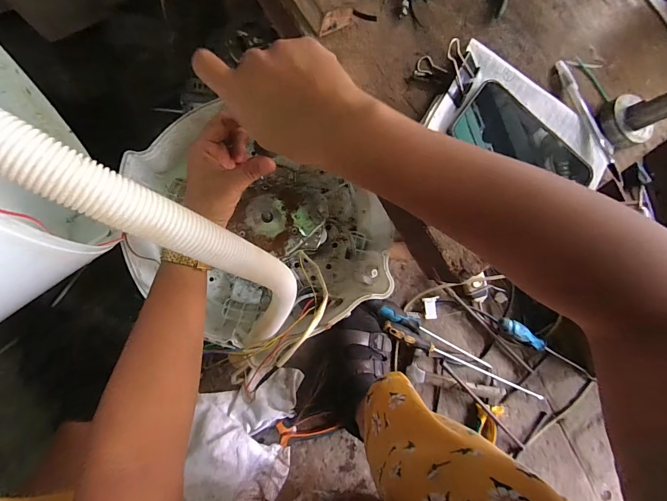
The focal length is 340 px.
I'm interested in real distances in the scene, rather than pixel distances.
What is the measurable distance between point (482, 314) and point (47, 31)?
2.952 ft

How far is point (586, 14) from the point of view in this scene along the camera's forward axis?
40.5cm

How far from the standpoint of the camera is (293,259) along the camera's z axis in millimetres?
628

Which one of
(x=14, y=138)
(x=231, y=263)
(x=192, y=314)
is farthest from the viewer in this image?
(x=192, y=314)

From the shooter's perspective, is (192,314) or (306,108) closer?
(306,108)

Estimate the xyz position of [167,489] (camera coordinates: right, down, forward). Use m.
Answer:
(-0.132, 0.190, 0.269)

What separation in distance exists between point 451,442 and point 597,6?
0.51 meters

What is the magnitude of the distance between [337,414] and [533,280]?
51.8 centimetres

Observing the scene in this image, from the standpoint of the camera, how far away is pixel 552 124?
380 millimetres

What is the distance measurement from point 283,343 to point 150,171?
35.5 centimetres

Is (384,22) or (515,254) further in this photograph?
(384,22)

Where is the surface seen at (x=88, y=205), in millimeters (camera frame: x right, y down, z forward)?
(-136, -25, 185)

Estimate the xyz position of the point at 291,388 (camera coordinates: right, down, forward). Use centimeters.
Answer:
(-7.9, 25.8, 63.4)

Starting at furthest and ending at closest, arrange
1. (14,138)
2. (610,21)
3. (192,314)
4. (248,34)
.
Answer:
(248,34), (610,21), (192,314), (14,138)

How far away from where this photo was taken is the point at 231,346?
51.2 cm

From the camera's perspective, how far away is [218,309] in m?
0.58

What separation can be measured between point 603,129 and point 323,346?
0.53m

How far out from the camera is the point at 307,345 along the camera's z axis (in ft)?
2.17

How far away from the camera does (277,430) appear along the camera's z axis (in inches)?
24.72

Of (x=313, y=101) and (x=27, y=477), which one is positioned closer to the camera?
(x=313, y=101)

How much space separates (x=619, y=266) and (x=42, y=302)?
77.3 centimetres

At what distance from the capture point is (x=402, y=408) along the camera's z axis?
36.8 cm

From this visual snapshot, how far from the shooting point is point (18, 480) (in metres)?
0.57
